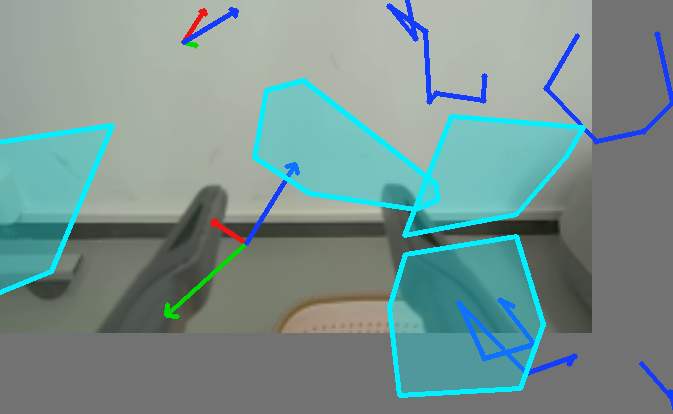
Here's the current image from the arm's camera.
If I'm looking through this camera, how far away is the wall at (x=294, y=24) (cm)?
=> 57.7 centimetres.
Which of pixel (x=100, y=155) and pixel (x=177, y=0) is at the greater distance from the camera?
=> Pixel (x=100, y=155).
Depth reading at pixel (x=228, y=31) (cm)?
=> 57.8 centimetres.
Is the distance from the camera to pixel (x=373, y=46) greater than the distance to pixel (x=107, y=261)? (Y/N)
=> N.
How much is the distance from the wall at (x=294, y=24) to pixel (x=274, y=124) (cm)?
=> 17.1 centimetres.
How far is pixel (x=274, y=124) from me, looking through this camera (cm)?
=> 66.8 centimetres.
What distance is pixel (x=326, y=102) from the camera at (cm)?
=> 64.9 centimetres.
